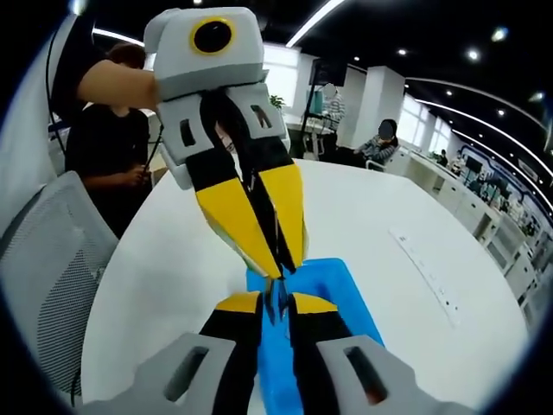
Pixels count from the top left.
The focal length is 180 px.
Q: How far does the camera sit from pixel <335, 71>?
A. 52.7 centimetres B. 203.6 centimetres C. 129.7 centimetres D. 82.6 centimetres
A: C. 129.7 centimetres
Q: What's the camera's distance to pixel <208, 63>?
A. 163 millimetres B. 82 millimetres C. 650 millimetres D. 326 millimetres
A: B. 82 millimetres
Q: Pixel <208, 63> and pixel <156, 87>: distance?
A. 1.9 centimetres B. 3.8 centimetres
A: B. 3.8 centimetres
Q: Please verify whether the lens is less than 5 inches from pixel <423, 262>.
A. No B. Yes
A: A. No
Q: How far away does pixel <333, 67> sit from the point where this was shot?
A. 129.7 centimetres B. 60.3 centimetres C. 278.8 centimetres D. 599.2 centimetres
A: A. 129.7 centimetres
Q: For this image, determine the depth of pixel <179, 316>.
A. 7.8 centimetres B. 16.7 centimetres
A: B. 16.7 centimetres
